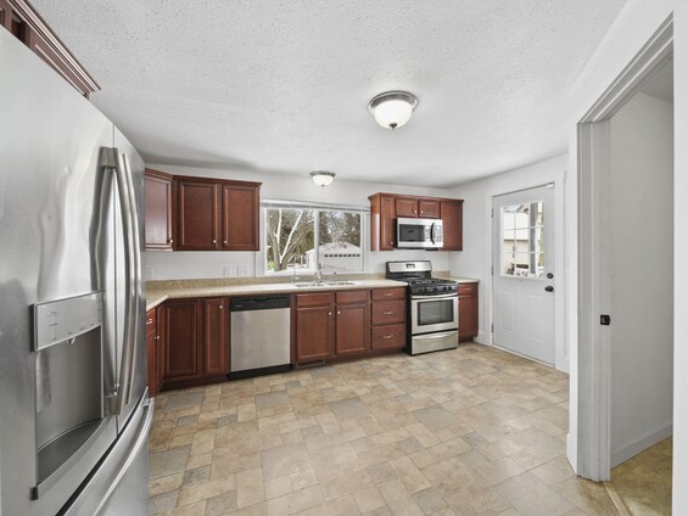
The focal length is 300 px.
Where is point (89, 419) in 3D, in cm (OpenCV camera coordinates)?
(-67, 43, 80)

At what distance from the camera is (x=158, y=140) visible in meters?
2.76

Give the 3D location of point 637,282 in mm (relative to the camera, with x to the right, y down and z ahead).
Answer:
(1831, 156, 1842)

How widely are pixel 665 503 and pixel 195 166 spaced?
15.0 feet

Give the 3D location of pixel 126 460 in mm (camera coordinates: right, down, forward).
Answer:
(-619, 577, 864)

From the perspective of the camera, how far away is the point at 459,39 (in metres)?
1.44

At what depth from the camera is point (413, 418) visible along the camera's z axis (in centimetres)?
233

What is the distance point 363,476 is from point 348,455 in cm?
20

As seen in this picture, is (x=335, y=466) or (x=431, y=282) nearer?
(x=335, y=466)

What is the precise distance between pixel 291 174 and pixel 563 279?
11.1ft

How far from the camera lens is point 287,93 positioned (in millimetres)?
1936

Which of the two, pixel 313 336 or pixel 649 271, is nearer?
pixel 649 271

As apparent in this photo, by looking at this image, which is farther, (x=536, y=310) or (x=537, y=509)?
(x=536, y=310)

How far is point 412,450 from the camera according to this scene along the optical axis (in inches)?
76.8

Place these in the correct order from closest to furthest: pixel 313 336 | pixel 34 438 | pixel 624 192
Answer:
pixel 34 438
pixel 624 192
pixel 313 336

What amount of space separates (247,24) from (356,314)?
9.51ft

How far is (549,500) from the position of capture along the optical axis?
1552 mm

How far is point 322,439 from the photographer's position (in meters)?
2.09

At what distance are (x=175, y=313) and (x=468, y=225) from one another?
3.97m

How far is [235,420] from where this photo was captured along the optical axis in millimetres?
2363

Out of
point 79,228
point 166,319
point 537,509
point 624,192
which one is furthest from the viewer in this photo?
point 166,319

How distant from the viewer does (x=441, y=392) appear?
2.75 meters

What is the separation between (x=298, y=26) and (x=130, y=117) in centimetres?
171
